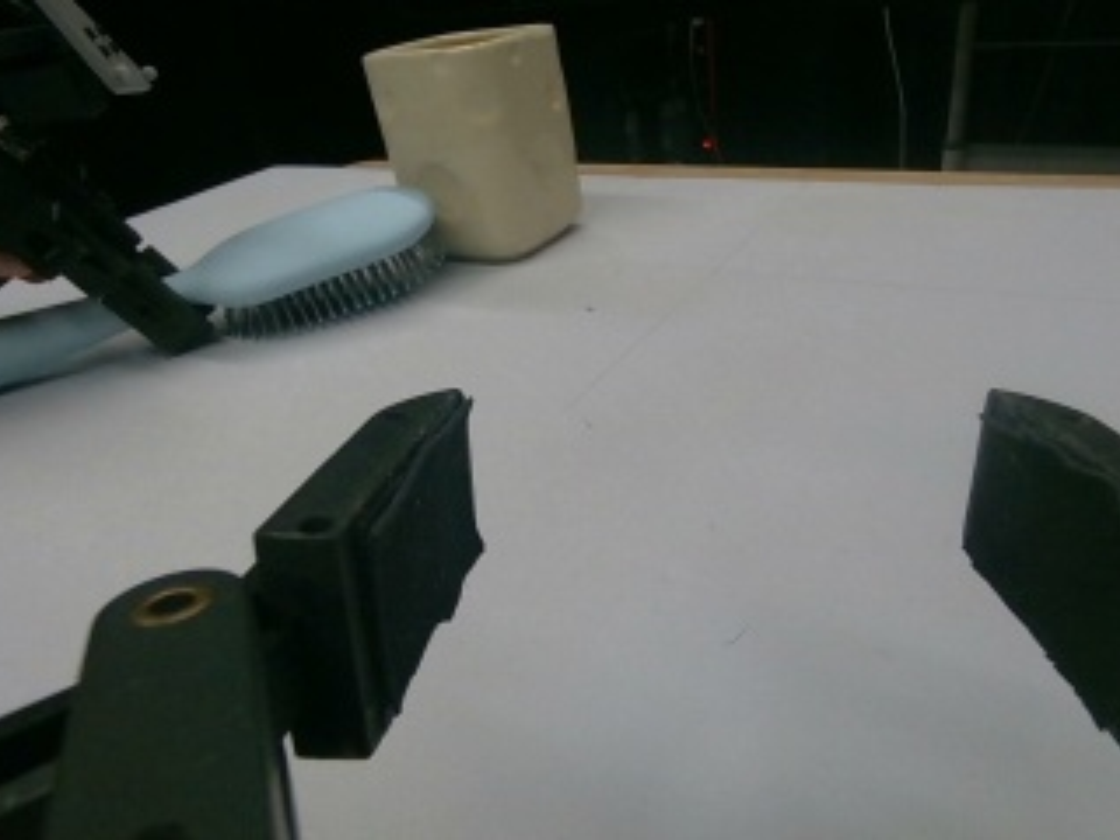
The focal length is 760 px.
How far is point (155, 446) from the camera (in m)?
0.29
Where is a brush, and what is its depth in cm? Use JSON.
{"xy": [323, 264], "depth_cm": 35.1}
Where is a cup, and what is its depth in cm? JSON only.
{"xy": [467, 92], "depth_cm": 36.2}
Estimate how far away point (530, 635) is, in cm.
18.8
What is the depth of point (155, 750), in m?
0.05
